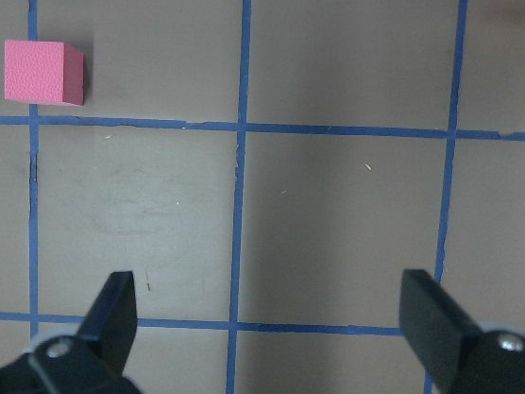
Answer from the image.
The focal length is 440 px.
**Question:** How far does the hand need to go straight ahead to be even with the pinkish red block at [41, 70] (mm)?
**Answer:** 302mm

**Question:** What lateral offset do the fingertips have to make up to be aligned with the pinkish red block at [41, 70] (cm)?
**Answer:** left by 21.4cm

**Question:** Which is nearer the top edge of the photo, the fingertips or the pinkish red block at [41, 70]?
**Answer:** the pinkish red block at [41, 70]

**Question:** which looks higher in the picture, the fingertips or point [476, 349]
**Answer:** the fingertips

